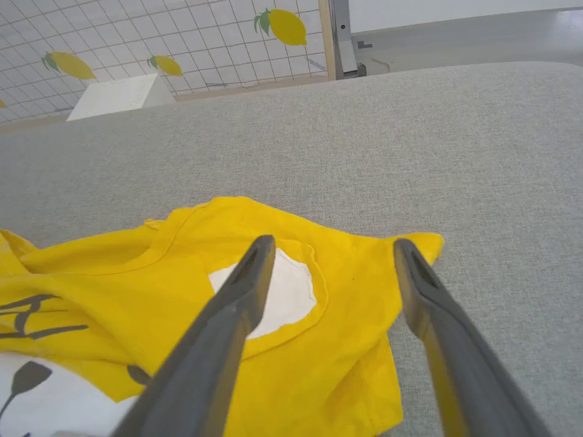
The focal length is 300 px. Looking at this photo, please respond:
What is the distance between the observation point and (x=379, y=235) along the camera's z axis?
21.0 cm

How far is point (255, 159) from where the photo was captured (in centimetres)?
27.5

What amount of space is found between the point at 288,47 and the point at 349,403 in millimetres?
812

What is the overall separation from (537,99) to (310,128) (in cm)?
22.4

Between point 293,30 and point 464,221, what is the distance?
70.2 centimetres

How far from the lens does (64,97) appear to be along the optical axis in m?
0.925

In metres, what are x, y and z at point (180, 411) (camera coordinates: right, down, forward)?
(-0.020, 0.035, 0.056)

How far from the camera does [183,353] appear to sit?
67 millimetres

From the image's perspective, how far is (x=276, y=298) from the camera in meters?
0.189

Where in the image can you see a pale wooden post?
(326,36)

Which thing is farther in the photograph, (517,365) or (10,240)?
(10,240)

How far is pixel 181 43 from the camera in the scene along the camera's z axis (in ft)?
2.526

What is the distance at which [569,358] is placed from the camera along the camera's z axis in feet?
0.504

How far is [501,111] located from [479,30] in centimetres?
86.9

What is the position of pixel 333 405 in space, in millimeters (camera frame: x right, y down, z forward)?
(22, 96, 152)

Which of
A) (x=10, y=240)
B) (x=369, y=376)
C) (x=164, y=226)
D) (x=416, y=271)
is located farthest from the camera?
(x=10, y=240)

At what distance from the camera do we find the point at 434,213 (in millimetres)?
213

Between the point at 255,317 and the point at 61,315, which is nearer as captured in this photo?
the point at 255,317
